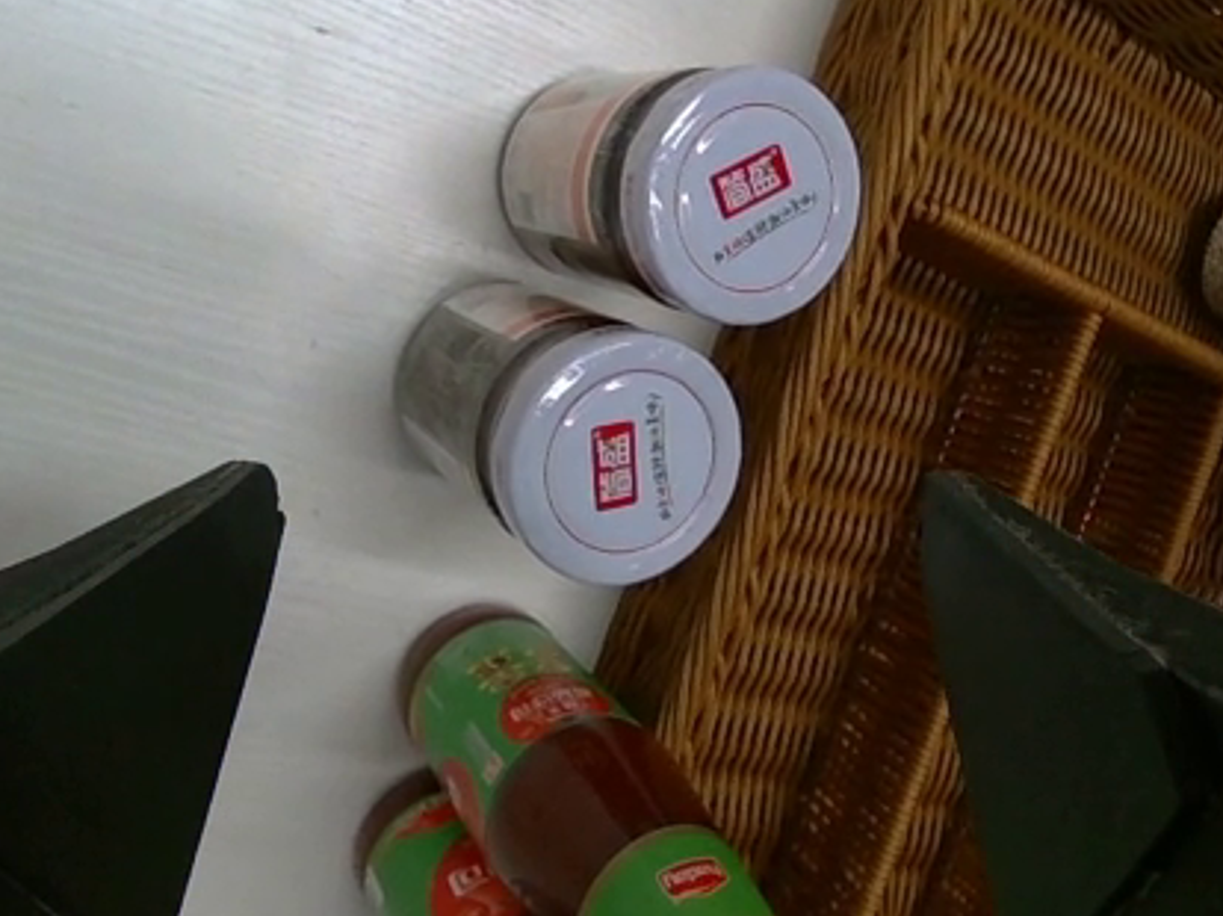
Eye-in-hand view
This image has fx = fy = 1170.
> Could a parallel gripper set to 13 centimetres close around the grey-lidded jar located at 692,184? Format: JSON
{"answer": true}
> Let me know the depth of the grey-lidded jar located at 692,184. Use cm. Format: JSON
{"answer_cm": 26.5}
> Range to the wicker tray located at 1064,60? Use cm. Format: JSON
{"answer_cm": 42.5}
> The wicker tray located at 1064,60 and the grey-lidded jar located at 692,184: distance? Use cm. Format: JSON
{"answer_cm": 22.8}
